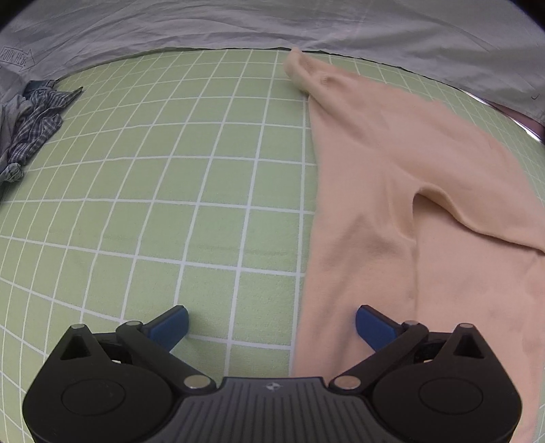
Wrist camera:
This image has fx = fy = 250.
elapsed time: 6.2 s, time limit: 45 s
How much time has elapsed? 6.2 seconds have elapsed.
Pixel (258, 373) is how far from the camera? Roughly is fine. about 14 cm
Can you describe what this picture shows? A peach long-sleeved garment lies on a green mat with a white grid, with a dark checked cloth at the left edge and the black gripper's fingers at the bottom.
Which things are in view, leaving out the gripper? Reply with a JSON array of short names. ["peach long-sleeved garment", "green grid mat", "dark checked cloth"]
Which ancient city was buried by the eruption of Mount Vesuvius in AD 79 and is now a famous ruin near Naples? The city was Pompeii.
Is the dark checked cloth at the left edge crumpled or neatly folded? Crumpled
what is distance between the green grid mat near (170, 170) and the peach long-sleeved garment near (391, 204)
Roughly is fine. about 17 cm
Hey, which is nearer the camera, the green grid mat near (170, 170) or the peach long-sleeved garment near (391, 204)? the peach long-sleeved garment
